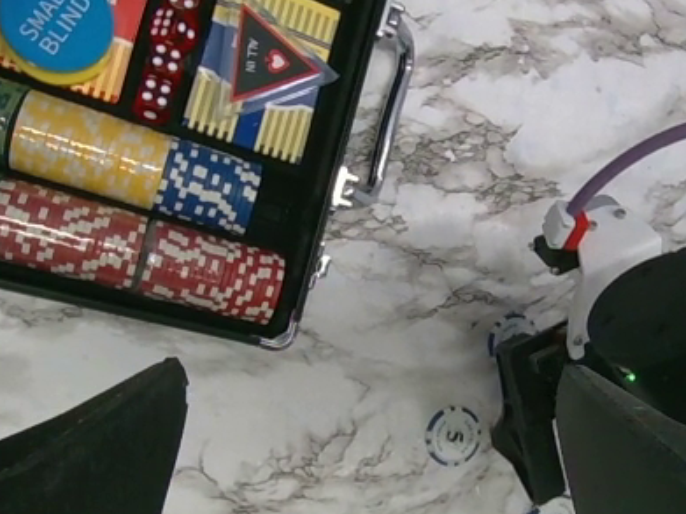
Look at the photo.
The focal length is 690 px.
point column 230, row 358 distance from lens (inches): 15.9
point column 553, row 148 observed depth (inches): 18.7
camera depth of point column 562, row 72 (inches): 18.7
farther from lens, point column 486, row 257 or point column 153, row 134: point column 486, row 257
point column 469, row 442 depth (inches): 17.7
